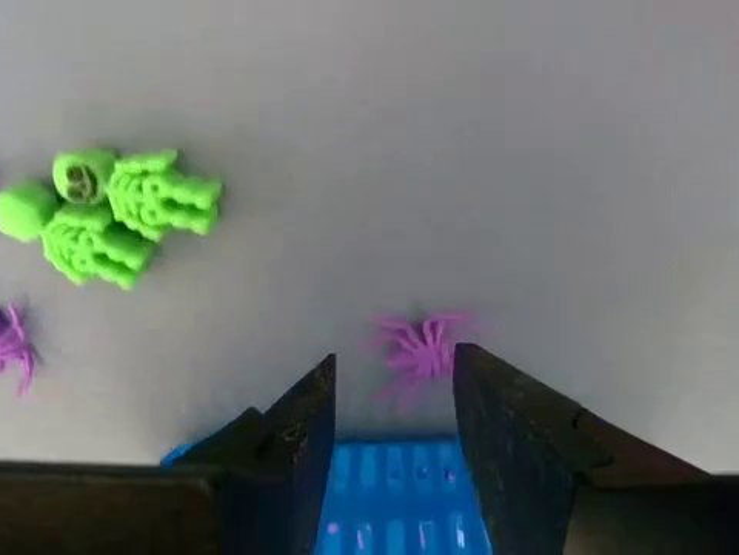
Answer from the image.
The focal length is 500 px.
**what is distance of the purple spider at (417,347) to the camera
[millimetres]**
about 135 mm

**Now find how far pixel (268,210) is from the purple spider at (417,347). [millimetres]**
about 54 mm

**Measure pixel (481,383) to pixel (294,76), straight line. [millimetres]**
about 72 mm

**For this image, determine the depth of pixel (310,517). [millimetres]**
about 72 mm

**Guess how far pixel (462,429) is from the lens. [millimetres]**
about 97 mm

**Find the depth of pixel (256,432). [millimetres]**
about 65 mm

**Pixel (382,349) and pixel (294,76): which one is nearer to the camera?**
pixel (294,76)

